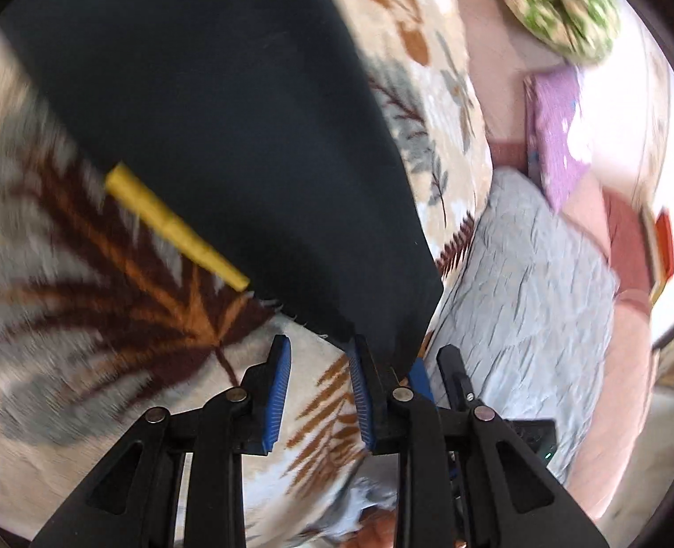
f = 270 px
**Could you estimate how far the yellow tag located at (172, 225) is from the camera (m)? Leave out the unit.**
0.075

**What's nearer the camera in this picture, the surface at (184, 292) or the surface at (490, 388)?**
surface at (184, 292)

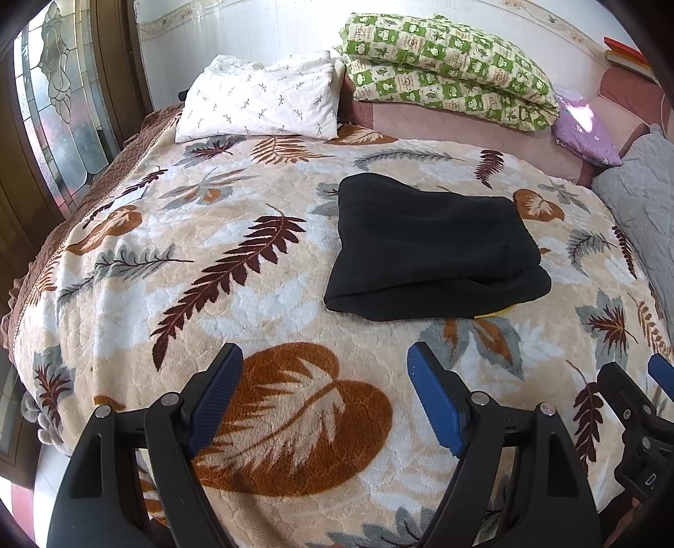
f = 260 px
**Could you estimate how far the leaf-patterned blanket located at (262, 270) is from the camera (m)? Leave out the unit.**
0.248

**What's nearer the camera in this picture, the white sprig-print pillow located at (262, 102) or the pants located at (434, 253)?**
pants

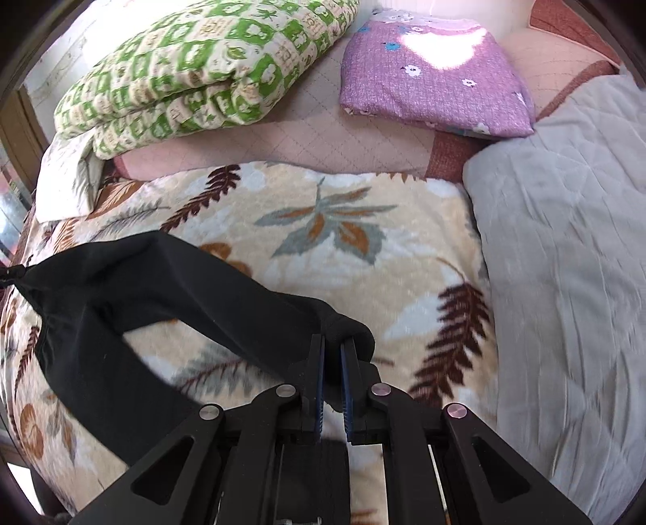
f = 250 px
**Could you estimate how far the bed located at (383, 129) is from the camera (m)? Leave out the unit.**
0.301

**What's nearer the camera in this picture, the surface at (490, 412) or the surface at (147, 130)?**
surface at (490, 412)

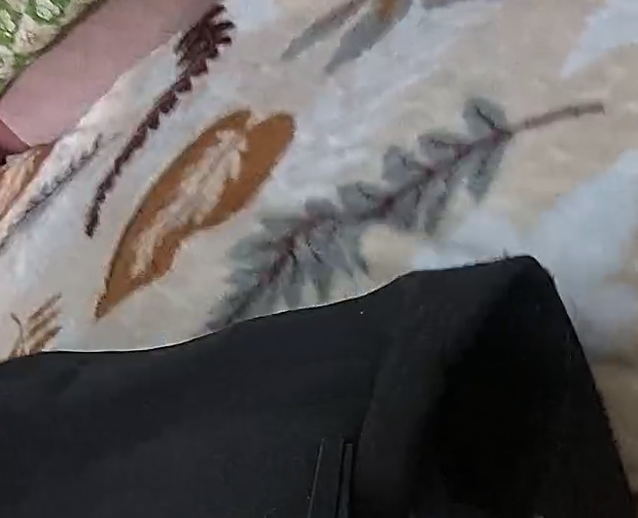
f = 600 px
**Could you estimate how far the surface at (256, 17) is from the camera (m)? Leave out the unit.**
0.457

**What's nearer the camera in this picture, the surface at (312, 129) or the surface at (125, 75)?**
surface at (312, 129)

